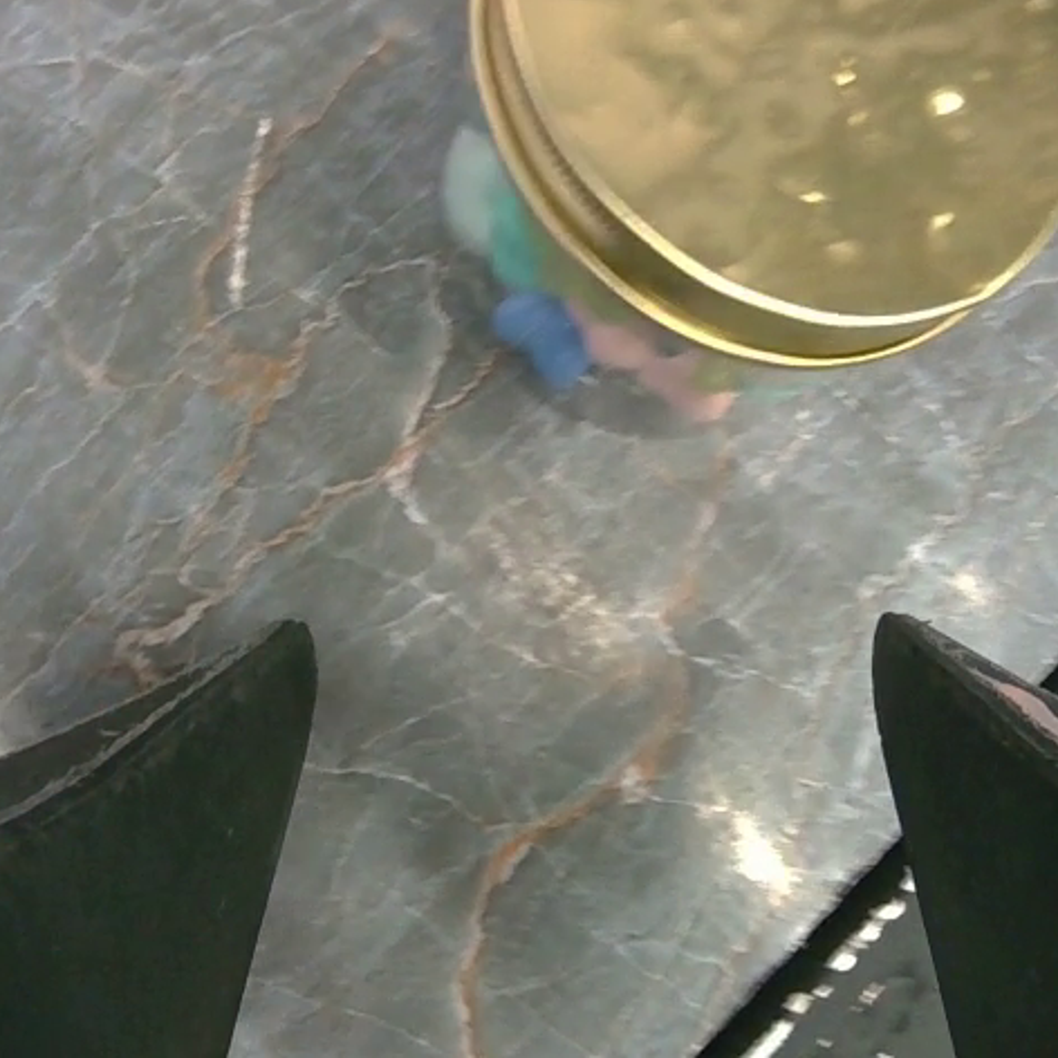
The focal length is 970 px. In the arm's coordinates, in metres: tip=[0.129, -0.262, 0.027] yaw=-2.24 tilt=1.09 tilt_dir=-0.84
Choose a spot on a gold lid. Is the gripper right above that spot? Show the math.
Gold lid: pixel (794, 151)
Going straight down, the gripper lands at: (558, 650)
Gap right in the picture ≈ 0.011 m
Gap up in the picture ≈ 0.056 m
Picture right, in the arm's axes = (cos(yaw), sin(yaw)) = (cos(-2.24), sin(-2.24)) = (-0.620, -0.784)
Picture up, in the arm's axes = (-sin(yaw), cos(yaw)) = (0.784, -0.620)
Move = gap right × picture right + gap up × picture up = 0.011 × (-0.620, -0.784) + 0.056 × (0.784, -0.620) = (0.037, -0.043) m
Goal = tip + move = (0.129, -0.262) + (0.037, -0.043) = (0.166, -0.305) m
Distance to move = √(0.037² + (-0.043)²) = 0.057 m
Lined up (within 0.02 m)? 0.057 ≥ 0.02, so no
